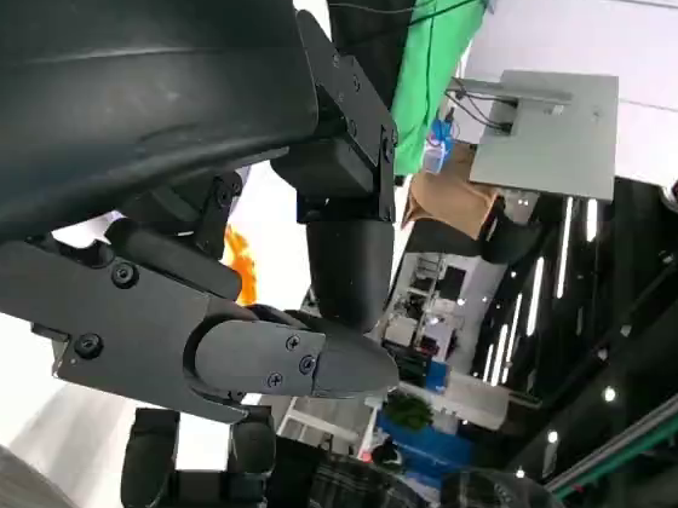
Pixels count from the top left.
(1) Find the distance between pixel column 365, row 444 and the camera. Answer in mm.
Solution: Around 3504 millimetres.
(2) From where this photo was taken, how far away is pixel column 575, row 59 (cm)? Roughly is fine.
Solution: Estimated at 208 centimetres.
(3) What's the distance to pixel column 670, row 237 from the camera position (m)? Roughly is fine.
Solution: Roughly 4.00 metres.
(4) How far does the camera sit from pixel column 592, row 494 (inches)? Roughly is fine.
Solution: The depth is 137 inches.
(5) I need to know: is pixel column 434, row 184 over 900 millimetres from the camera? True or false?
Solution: true
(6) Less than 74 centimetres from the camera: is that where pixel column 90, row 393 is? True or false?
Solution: true
